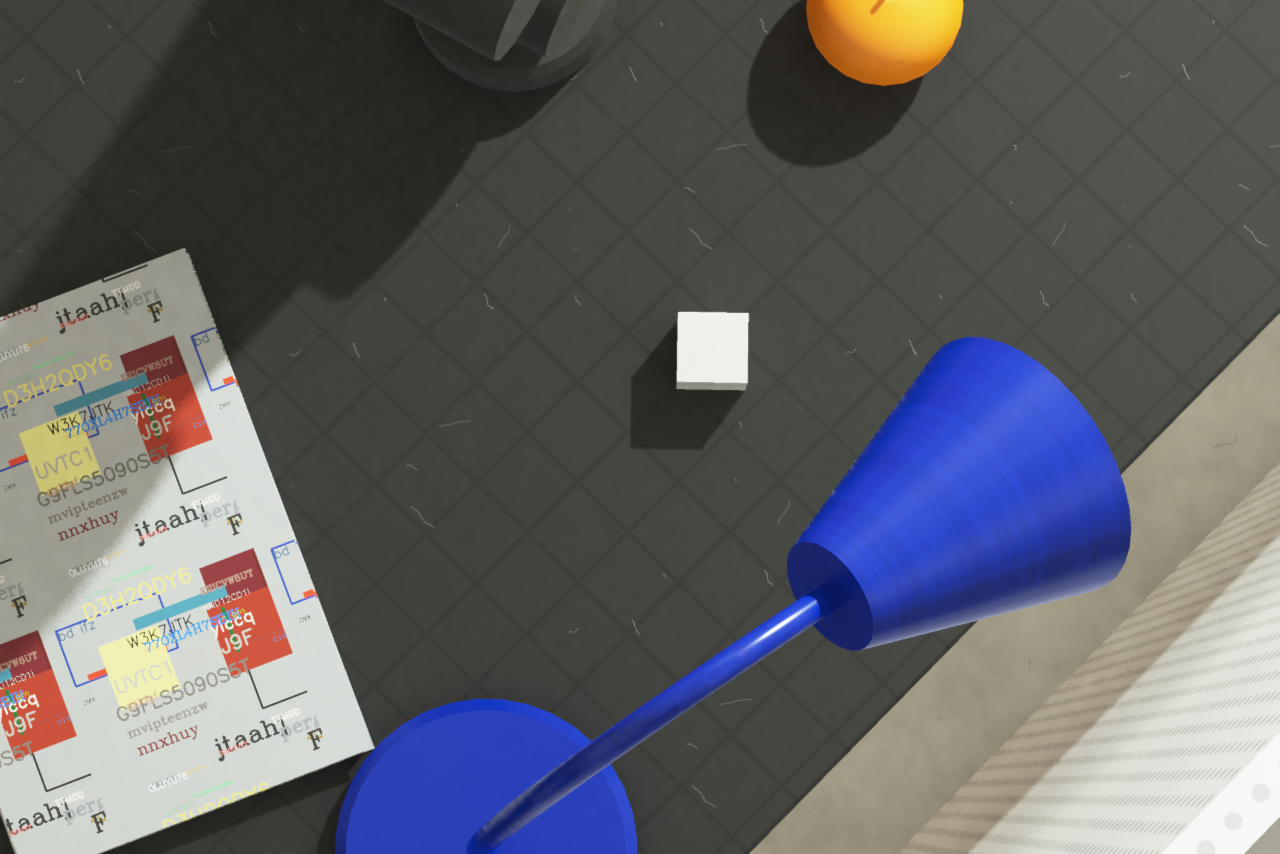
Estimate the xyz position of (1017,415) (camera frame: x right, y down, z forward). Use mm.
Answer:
(122, -4, 1222)

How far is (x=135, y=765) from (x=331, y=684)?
92 millimetres

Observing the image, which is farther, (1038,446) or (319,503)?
(319,503)

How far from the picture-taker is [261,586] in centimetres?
165.0

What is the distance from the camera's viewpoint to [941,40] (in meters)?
1.640

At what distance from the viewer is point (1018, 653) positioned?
2.427 metres

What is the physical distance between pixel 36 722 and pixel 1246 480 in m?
1.030

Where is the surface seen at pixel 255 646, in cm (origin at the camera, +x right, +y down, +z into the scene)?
(-16.7, 9.5, 164.8)

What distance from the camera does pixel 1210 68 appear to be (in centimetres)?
168.7

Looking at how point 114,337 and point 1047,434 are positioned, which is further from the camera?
point 114,337

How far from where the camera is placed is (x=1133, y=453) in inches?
65.76

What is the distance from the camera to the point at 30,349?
166.1 centimetres

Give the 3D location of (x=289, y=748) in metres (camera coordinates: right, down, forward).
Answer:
(-0.152, 0.139, 1.644)

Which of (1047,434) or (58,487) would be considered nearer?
(1047,434)

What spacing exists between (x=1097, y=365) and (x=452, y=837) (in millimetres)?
351

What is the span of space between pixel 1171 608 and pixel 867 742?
0.304m

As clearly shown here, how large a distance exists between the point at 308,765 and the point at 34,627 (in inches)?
5.26

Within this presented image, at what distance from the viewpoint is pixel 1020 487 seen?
1.216 m

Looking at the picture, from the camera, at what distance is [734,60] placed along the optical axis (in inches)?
66.44

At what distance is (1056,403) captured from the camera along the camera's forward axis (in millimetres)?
1223

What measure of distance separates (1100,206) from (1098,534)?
474 millimetres
